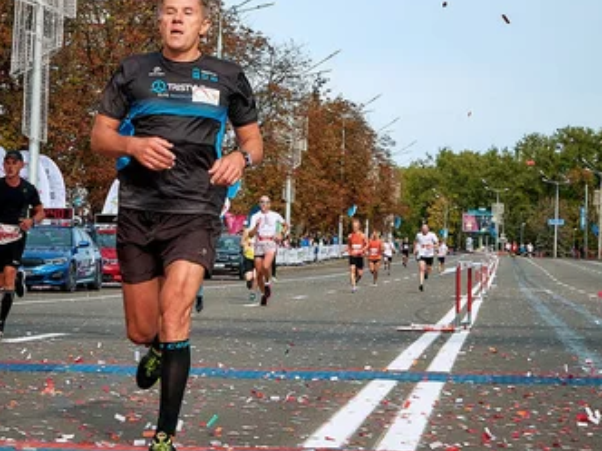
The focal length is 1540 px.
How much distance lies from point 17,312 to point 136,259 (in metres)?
14.7

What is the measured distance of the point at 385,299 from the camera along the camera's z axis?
31.0 m

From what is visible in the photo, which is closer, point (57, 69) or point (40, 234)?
point (40, 234)

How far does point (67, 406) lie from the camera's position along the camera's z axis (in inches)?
357

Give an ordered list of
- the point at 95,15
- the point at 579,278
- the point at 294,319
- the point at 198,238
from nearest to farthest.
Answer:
the point at 198,238
the point at 294,319
the point at 95,15
the point at 579,278

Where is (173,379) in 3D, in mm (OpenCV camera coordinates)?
(-562, 678, 6769)

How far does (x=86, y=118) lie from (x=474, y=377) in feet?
115

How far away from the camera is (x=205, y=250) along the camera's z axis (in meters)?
7.01

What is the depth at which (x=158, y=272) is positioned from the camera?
7205 millimetres

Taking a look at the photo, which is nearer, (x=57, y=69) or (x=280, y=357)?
(x=280, y=357)

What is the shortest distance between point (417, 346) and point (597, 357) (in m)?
1.86

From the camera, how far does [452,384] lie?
1149 centimetres

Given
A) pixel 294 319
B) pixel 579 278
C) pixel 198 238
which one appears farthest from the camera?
pixel 579 278

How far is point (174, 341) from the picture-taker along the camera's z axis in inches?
270

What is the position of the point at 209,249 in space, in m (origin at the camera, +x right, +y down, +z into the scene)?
(-0.42, 0.11, 7.05)

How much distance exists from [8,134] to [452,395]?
129 feet

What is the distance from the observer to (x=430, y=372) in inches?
496

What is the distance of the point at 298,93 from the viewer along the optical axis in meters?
70.5

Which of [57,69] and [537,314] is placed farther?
[57,69]

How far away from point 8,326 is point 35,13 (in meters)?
19.8

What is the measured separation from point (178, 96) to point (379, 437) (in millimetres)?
2282

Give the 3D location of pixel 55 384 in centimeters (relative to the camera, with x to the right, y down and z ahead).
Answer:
(-166, 108, 1039)

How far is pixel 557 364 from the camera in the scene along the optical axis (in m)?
14.0
